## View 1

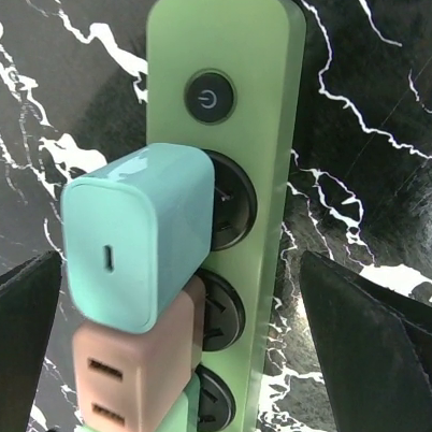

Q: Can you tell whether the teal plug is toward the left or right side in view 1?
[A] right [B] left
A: [B]
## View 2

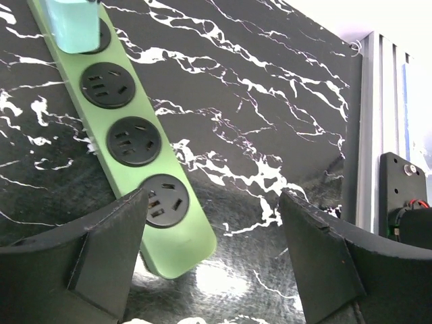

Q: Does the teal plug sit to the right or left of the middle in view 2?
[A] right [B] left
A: [B]
